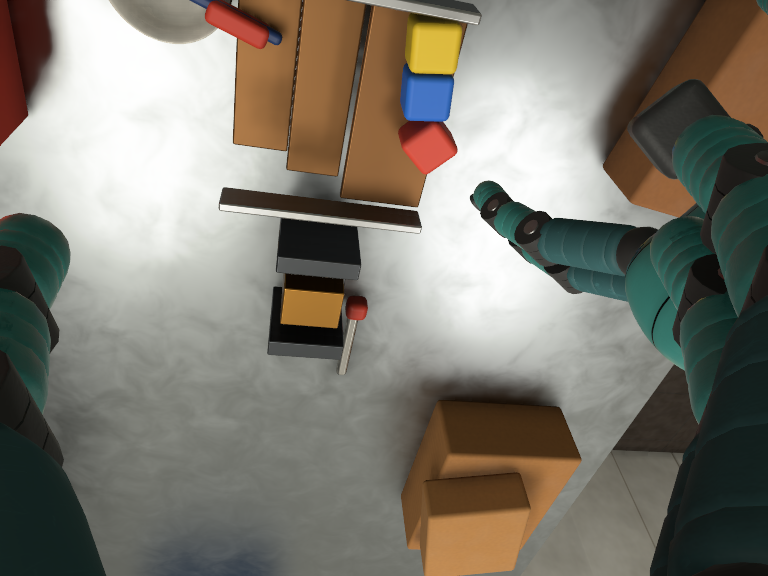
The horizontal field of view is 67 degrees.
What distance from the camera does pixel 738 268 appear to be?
82 millimetres

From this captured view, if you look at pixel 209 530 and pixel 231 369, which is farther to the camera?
pixel 209 530

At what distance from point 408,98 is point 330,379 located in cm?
48.5

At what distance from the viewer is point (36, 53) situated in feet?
1.67

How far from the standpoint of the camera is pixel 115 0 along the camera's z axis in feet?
1.48

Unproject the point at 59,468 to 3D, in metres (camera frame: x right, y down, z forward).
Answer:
(-0.041, 0.023, 0.074)

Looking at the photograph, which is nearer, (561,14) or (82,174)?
(561,14)

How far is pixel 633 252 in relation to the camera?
0.658 ft

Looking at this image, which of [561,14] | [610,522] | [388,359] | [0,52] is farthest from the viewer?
[610,522]

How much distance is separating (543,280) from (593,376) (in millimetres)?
220

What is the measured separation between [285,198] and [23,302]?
0.39 metres

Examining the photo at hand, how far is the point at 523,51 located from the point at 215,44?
28.3 centimetres

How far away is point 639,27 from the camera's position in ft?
1.78

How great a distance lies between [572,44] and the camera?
1.791 feet

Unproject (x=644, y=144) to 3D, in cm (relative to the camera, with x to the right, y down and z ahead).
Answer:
(6.2, -3.4, 13.9)

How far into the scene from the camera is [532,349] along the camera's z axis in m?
0.81

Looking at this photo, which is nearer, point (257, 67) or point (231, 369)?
point (257, 67)

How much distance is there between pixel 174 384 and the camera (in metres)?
0.79

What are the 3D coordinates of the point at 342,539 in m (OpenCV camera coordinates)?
(-0.078, 0.475, 1.096)

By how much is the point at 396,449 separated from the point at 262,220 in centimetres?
46.9

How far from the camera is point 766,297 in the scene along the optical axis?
0.229ft

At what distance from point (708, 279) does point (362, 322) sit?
25.41 inches

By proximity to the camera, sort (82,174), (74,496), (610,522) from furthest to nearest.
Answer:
(610,522) → (82,174) → (74,496)
